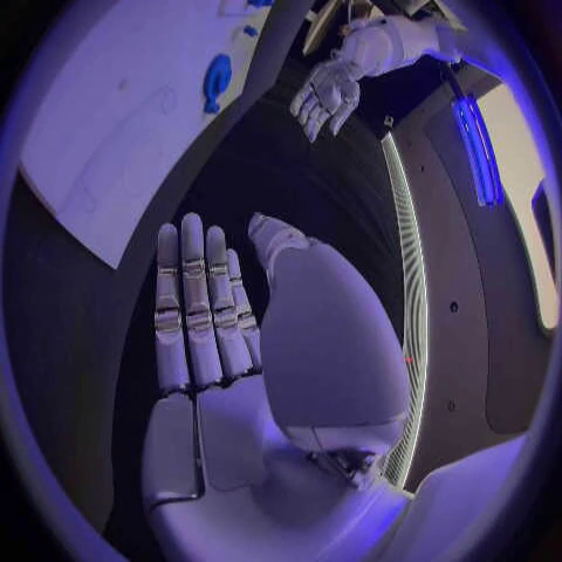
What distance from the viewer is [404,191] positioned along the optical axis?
1.64m

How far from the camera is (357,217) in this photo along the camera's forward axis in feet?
3.90

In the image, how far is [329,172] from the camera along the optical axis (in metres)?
1.11

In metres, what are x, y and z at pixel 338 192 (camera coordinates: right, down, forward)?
(0.484, -0.554, 1.122)

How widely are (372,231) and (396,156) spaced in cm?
166.9

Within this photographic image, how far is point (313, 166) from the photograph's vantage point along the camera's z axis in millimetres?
1033

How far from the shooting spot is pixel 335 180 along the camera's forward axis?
112.7cm

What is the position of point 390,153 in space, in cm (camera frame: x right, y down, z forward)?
(185.0, -166.0, 188.0)

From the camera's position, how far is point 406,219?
1556mm

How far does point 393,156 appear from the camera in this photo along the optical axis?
5.998 feet

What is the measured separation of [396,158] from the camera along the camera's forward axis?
1794mm

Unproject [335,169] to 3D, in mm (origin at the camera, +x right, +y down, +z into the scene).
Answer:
(487, -751, 1159)

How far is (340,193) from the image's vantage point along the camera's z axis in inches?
44.34
